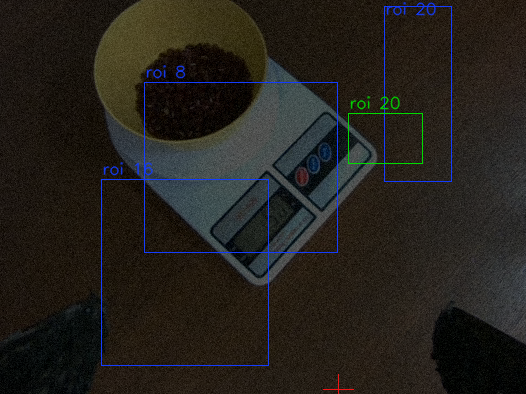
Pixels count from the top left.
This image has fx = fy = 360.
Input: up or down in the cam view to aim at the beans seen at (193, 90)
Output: Up
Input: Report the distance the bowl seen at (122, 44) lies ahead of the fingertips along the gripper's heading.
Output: 8.4 inches
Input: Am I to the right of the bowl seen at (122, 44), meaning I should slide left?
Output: Yep
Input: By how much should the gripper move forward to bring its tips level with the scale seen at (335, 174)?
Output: 8.0 inches
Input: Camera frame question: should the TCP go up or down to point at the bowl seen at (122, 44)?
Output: Up
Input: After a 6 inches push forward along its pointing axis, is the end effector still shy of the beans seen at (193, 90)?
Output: Yep
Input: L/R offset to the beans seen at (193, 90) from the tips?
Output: Left 2.5 inches
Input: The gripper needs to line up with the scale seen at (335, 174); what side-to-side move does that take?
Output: Right 2.0 inches
